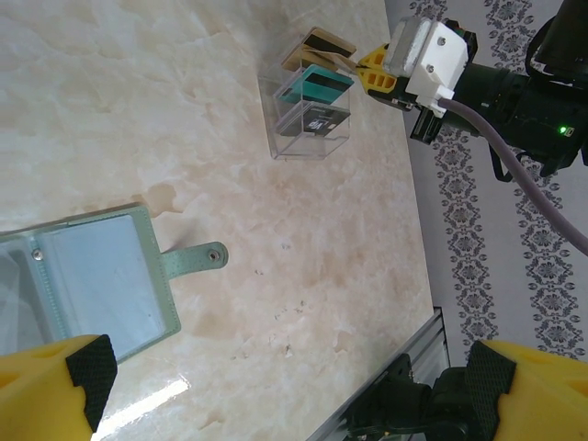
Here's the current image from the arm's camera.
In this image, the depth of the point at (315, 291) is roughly 44.2 cm.
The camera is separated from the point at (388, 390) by 50.7 cm.
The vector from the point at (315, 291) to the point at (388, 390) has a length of 19.8 cm.
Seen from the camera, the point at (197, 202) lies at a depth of 32.4 cm.
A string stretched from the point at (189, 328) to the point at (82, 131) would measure 17.2 cm.
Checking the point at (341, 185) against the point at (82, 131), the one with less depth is the point at (82, 131).
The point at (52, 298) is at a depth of 22.0 cm.
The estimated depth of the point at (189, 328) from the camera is 30.2 cm.
